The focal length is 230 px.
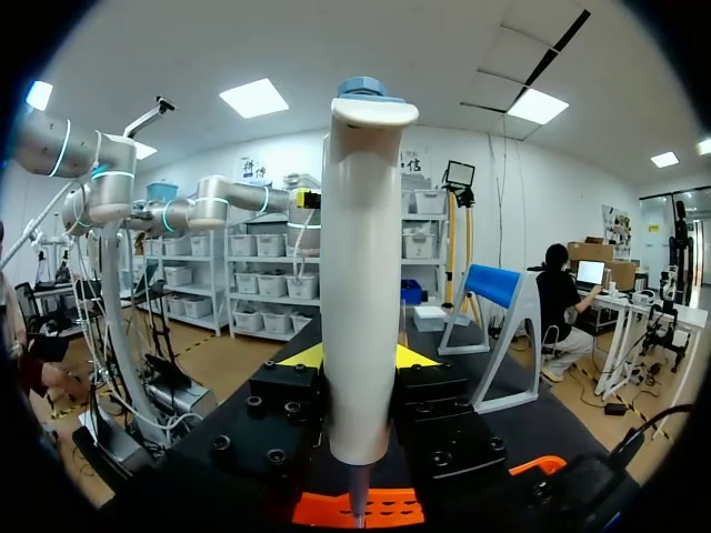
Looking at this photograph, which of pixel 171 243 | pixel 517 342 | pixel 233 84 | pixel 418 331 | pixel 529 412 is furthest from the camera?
pixel 171 243

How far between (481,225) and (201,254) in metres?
3.381

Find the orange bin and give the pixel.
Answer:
(371, 510)

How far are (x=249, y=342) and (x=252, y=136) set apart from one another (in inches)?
106.57

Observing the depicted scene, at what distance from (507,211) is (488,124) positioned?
3.732 ft

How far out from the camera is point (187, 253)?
2.598m

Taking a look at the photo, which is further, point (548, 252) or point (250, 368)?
point (250, 368)

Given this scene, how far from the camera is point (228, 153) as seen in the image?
2848mm

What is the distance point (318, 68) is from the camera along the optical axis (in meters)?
1.521

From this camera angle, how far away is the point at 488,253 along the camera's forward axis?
100.10 inches

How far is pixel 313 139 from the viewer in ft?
8.896

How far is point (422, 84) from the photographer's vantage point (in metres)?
1.727

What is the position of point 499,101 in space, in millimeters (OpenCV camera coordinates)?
(1468, -1659, 1723)

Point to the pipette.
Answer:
[361, 279]

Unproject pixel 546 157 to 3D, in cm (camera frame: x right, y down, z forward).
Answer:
(274.0, -150.2, 238.9)

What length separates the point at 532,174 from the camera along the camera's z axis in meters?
2.437

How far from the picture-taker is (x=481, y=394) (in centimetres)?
32.7

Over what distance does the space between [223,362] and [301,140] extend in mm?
2750

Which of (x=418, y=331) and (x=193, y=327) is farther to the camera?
(x=193, y=327)
